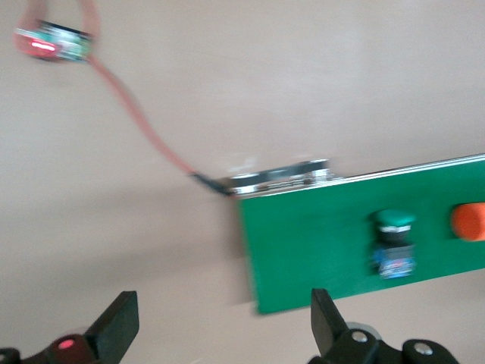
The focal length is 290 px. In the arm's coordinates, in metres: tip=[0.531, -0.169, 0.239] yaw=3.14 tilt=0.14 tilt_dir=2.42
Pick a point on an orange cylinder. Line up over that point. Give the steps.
Orange cylinder: pixel (468, 215)
Where the gripper would land: (219, 199)
Offset right in the image ≈ 0.302 m
Offset up in the image ≈ -0.016 m
Image right, in the arm's axes = (cos(yaw), sin(yaw)) = (cos(3.14), sin(3.14)) = (-1.000, 0.002)
Image up, in the arm's axes = (-sin(yaw), cos(yaw)) = (-0.002, -1.000)
Move = offset right × image right + offset up × image up = 0.302 × (-1.000, 0.002) + (-0.016) × (-0.002, -1.000) = (-0.302, 0.017) m
Goal = tip + move = (0.531, -0.169) + (-0.302, 0.017) = (0.229, -0.152) m
Length of the move = √((-0.302)² + 0.017²) = 0.302 m
Lined up before moving (within 0.02 m)? 0.302 ≥ 0.02, so no
